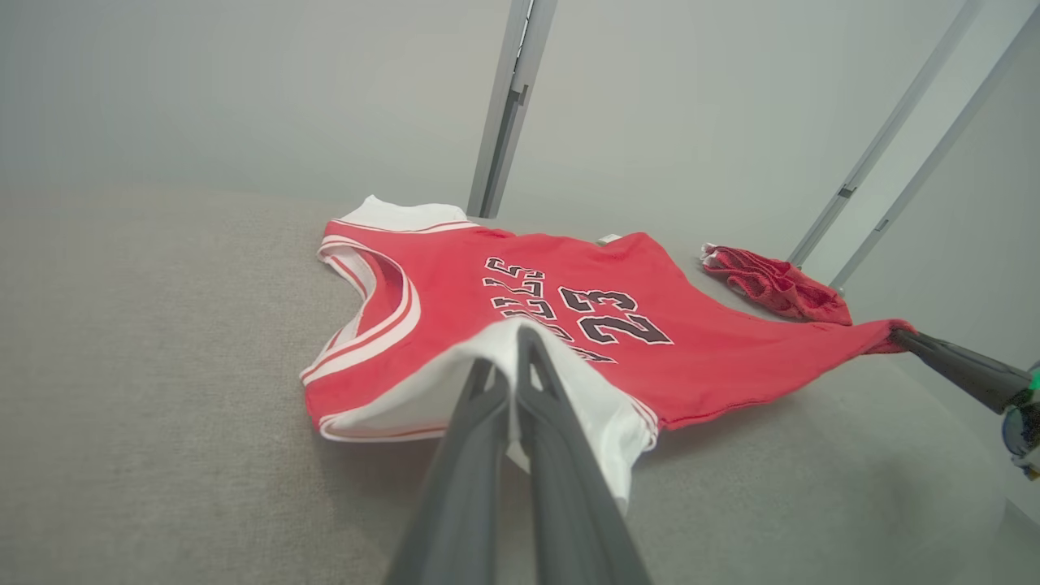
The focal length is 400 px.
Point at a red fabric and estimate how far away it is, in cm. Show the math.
Pixel: (770, 281)
Edges: (767, 306), (790, 264)
Span in the image = √((790 − 767)² + (306 − 264)²) = 48 px
Physical span ≈ 5.9 cm
Distance from the camera = focal length × physical span / span in the image = 400 × 5.9 / 48 = 49.2 cm
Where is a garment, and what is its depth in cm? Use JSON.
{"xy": [666, 360], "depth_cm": 32.1}
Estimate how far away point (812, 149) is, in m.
0.971
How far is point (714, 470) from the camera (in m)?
0.274
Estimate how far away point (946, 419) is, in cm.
43.7
